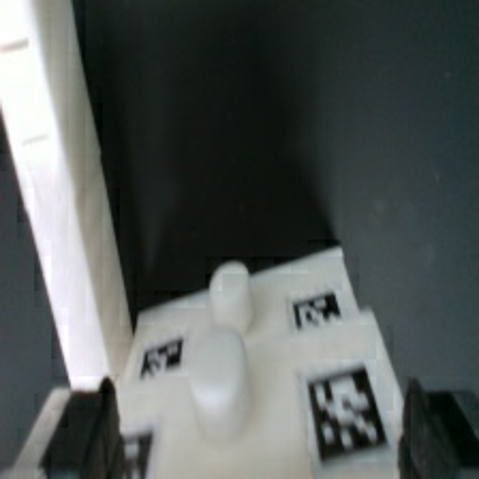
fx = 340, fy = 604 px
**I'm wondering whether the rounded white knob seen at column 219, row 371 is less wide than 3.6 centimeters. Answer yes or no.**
Yes

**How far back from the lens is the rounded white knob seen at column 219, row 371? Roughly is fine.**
About 12 centimeters

